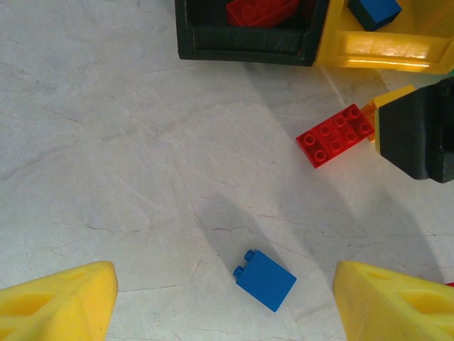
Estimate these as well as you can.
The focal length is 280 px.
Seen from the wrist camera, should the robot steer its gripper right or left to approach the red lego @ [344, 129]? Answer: right
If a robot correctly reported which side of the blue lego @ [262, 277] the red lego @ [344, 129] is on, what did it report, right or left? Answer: right
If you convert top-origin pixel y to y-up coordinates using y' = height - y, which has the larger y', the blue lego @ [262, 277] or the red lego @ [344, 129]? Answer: the red lego
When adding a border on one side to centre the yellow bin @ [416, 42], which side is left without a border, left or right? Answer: left
